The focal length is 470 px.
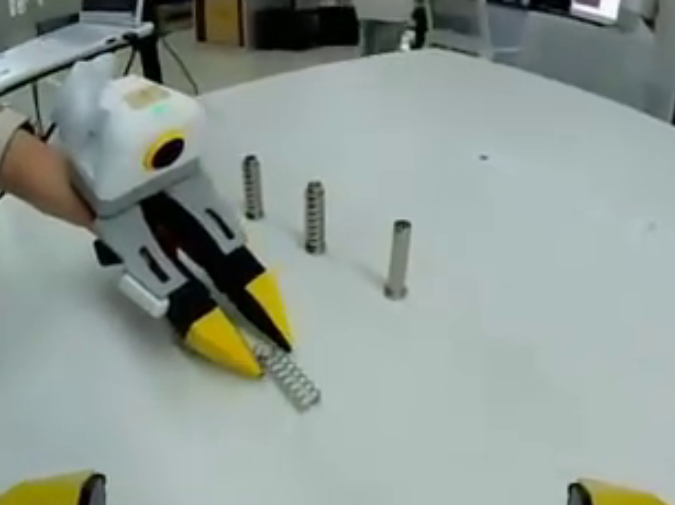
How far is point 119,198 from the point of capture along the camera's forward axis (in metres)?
0.240

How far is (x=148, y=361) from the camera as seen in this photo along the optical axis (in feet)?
0.908

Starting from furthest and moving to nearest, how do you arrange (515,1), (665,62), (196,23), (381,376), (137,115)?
(196,23) > (515,1) > (665,62) > (381,376) > (137,115)

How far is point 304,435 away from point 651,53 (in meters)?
1.265

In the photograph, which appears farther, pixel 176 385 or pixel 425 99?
pixel 425 99

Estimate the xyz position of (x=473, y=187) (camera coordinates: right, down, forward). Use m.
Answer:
(0.145, -0.070, 0.479)

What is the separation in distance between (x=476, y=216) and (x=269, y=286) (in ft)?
0.767

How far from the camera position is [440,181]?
0.490 m

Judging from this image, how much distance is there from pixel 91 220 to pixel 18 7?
21.116 ft

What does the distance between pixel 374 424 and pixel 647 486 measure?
16.8cm

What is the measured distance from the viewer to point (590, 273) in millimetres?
360

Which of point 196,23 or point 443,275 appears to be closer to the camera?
point 443,275

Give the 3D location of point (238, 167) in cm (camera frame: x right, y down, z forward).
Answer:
(-11.1, -9.6, 51.2)

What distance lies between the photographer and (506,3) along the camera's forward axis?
14.359 feet

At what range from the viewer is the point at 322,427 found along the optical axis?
242 millimetres

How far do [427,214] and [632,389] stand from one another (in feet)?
0.792

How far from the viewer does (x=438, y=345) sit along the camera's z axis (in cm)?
29.3

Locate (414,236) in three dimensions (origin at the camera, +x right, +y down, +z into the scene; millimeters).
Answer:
(66, -15, 400)

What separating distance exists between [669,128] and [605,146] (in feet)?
1.126

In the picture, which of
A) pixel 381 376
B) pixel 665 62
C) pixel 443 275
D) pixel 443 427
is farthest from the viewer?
pixel 665 62

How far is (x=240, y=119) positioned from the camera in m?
0.650

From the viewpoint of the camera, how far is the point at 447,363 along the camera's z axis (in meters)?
0.281

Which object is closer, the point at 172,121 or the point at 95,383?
the point at 172,121
